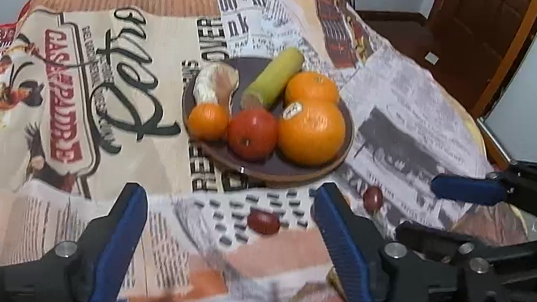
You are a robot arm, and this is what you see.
**Question:** In which direction, left or right, would the printed newspaper-pattern cloth at (111, 66) travel across the frame if it were taken away from the middle?
**Answer:** left

**Question:** Going by the picture, should the printed newspaper-pattern cloth at (111, 66) be shifted right or left to make it more off-centre?
**Answer:** left

